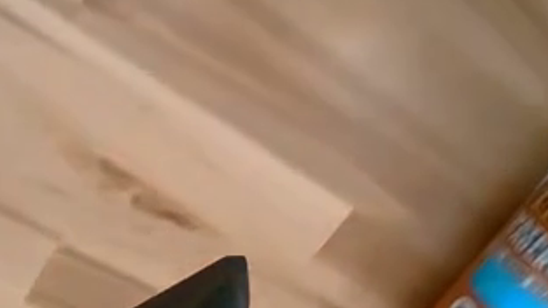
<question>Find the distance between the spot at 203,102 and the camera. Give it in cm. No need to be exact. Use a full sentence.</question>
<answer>From the lens, the spot at 203,102 is about 25cm away.</answer>
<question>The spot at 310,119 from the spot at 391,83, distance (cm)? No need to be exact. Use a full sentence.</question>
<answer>The actual distance between the spot at 310,119 and the spot at 391,83 is close to 4cm.</answer>
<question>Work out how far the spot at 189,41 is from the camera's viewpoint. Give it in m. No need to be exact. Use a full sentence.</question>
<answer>In camera coordinates, the spot at 189,41 has a depth of 0.24m.</answer>
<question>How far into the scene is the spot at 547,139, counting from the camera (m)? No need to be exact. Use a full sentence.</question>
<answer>Looking through the camera, the spot at 547,139 is about 0.25m away.</answer>
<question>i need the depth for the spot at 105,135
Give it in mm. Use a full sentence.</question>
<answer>The spot at 105,135 sits 256mm from the camera.</answer>
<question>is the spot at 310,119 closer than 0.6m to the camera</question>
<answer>yep</answer>
